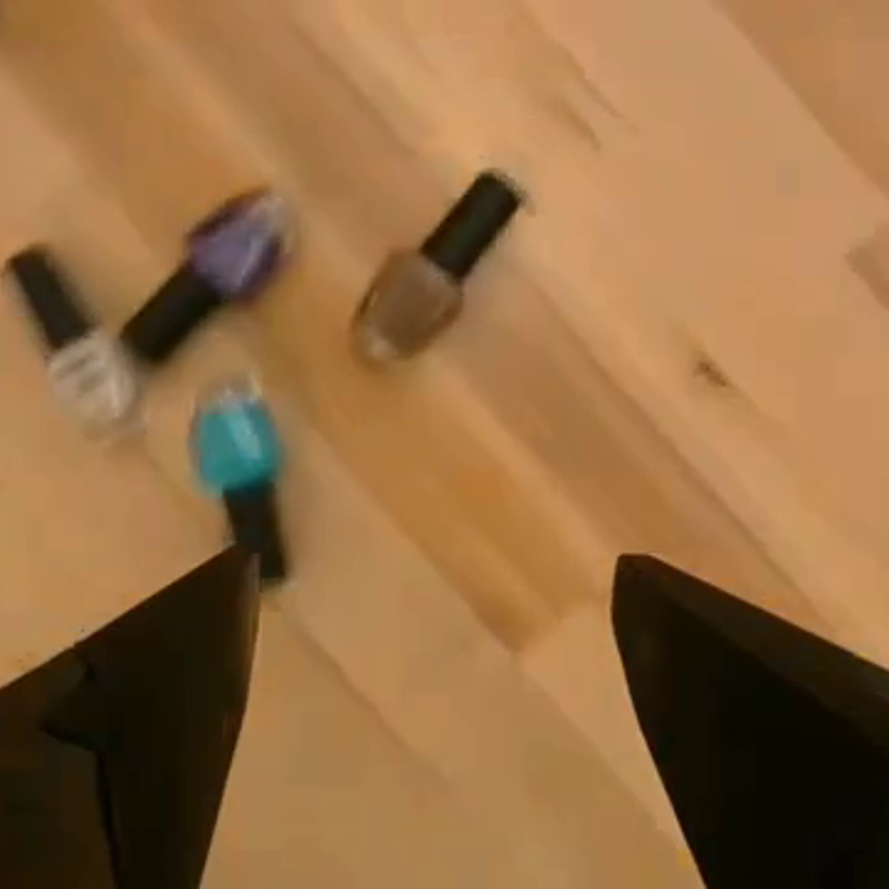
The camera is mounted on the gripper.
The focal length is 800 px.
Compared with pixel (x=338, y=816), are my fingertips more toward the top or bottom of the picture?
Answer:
The fingertips are closer to the top edge than pixel (x=338, y=816).
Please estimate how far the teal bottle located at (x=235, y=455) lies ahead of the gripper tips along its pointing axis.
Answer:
That'd be 12.3 cm.
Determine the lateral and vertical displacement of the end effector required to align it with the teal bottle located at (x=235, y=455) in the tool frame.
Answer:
Shift 4.7 cm to the left and 2.9 cm down.
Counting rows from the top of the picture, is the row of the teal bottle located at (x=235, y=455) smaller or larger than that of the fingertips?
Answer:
The row number is smaller for the teal bottle located at (x=235, y=455).
